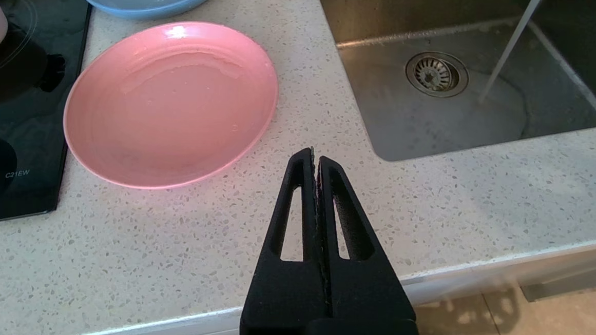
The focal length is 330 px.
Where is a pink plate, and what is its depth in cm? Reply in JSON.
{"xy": [172, 101], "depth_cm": 34.5}
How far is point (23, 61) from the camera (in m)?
0.385
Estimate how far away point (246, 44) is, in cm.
34.5
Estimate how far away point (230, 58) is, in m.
0.358
